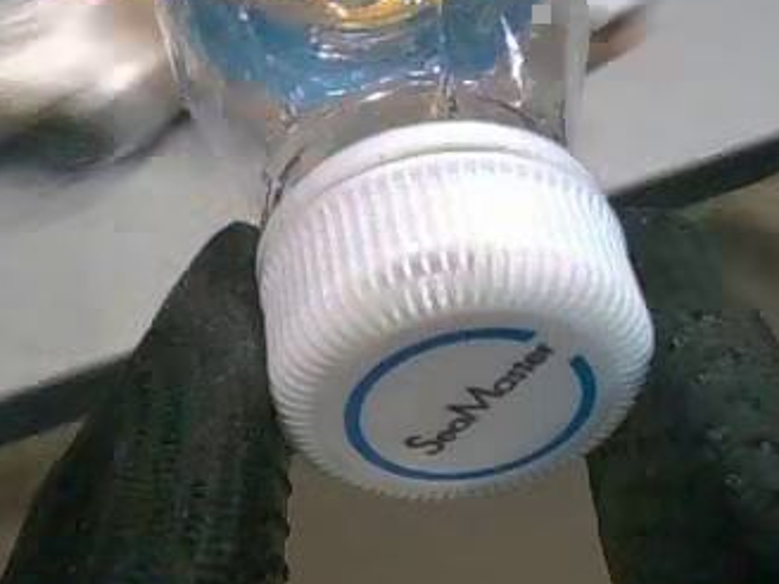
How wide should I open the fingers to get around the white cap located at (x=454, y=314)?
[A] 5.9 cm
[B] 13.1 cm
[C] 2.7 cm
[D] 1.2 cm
[C]
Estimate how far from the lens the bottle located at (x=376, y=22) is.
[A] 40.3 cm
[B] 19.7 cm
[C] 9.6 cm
[C]
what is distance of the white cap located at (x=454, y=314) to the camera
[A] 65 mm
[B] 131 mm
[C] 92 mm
[A]
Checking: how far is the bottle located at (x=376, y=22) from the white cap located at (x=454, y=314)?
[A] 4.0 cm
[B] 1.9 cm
[A]
